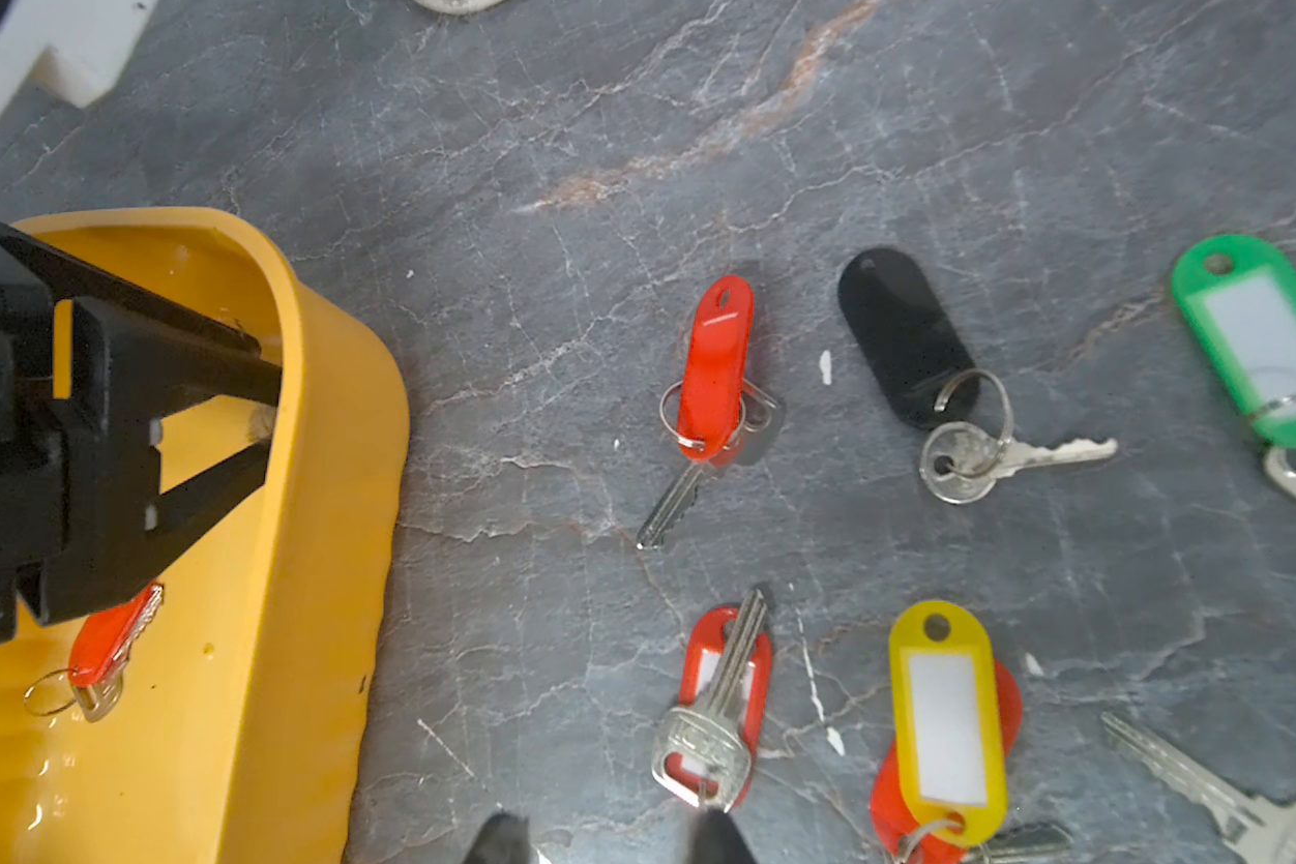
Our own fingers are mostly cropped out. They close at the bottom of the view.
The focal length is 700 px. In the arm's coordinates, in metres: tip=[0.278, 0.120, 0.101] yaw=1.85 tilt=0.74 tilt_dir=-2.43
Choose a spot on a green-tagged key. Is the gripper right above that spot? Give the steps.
Green-tagged key: at (1286, 367)
Where the gripper would land: (738, 710)
Gap right in the picture: about 0.121 m
Gap up in the picture: about 0.074 m
Picture right, in the arm's axes = (cos(yaw), sin(yaw)) = (cos(1.85), sin(1.85)) = (-0.276, 0.961)
Picture up, in the arm's axes = (-sin(yaw), cos(yaw)) = (-0.961, -0.276)
Move = gap right * picture right + gap up * picture up = 0.121 * (-0.276, 0.961) + 0.074 * (-0.961, -0.276) = (-0.105, 0.096) m
New position = tip + move = (0.278, 0.120) + (-0.105, 0.096) = (0.173, 0.216) m
Distance to move = sqrt((-0.105)^2 + 0.096^2) = 0.142 m
Lined up (within 0.02 m)? 0.142 >= 0.02, so no
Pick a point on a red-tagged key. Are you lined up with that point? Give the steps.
Red-tagged key: at (892, 820)
Where the gripper would land: (738, 710)
Gap right in the picture: about 0.036 m
Gap up in the picture: about -0.021 m
Picture right, in the arm's axes = (cos(yaw), sin(yaw)) = (cos(1.85), sin(1.85)) = (-0.276, 0.961)
Picture up, in the arm's axes = (-sin(yaw), cos(yaw)) = (-0.961, -0.276)
Move = gap right * picture right + gap up * picture up = 0.036 * (-0.276, 0.961) + (-0.021) * (-0.961, -0.276) = (0.010, 0.040) m
New position = tip + move = (0.278, 0.120) + (0.010, 0.040) = (0.288, 0.160) m
Distance to move = sqrt(0.010^2 + 0.040^2) = 0.041 m
Lined up (within 0.02 m)? 0.041 >= 0.02, so no
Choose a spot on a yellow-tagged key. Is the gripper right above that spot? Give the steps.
Yellow-tagged key: at (941, 652)
Where the gripper would land: (738, 710)
Gap right in the picture: about 0.048 m
Gap up in the picture: about 0.016 m
Picture right, in the arm's axes = (cos(yaw), sin(yaw)) = (cos(1.85), sin(1.85)) = (-0.276, 0.961)
Picture up, in the arm's axes = (-sin(yaw), cos(yaw)) = (-0.961, -0.276)
Move = gap right * picture right + gap up * picture up = 0.048 * (-0.276, 0.961) + 0.016 * (-0.961, -0.276) = (-0.029, 0.042) m
New position = tip + move = (0.278, 0.120) + (-0.029, 0.042) = (0.249, 0.162) m
Distance to move = sqrt((-0.029)^2 + 0.042^2) = 0.051 m
Lined up (within 0.02 m)? 0.051 >= 0.02, so no
